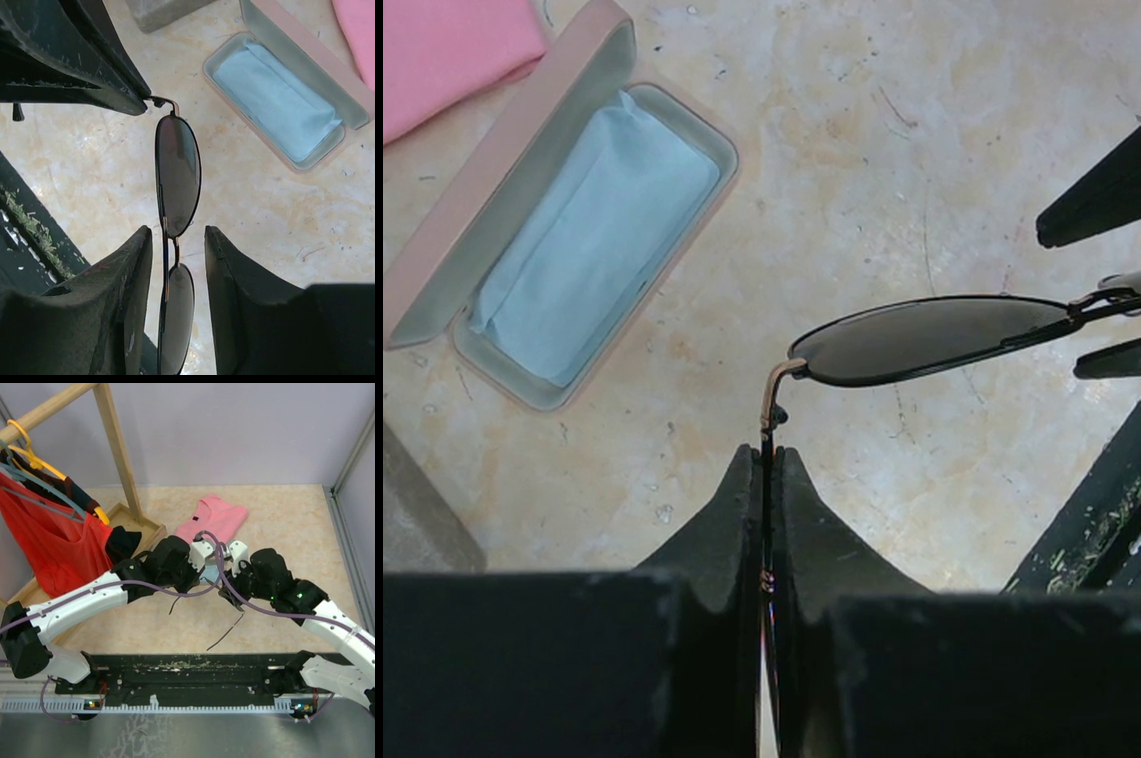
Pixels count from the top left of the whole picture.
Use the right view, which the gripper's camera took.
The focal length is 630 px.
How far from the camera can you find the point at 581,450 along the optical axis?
1.047 ft

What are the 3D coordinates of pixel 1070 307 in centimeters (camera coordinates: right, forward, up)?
(6.5, 13.2, 1.5)

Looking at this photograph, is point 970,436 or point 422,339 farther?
point 970,436

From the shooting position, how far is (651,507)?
320 mm

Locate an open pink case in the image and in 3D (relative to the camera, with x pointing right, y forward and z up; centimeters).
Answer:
[485,190], at (-10.2, 23.4, 7.0)

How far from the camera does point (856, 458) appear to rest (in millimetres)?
321

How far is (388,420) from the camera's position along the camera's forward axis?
318mm

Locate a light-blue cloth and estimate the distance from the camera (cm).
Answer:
(591,239), 30.9 cm

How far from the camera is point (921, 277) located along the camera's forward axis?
320 millimetres

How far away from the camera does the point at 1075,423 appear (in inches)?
12.66

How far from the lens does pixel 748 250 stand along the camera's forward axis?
1.045 feet

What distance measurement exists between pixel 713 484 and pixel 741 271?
109 mm

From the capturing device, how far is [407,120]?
30.2 cm

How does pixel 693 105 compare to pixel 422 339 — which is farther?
pixel 693 105

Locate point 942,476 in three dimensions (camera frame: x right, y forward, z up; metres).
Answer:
(0.093, 0.321, -0.050)

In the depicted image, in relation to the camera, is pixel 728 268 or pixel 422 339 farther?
pixel 728 268

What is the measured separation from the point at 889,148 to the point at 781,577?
0.286m

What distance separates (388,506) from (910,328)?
26.0 cm

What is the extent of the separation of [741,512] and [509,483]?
0.826 feet
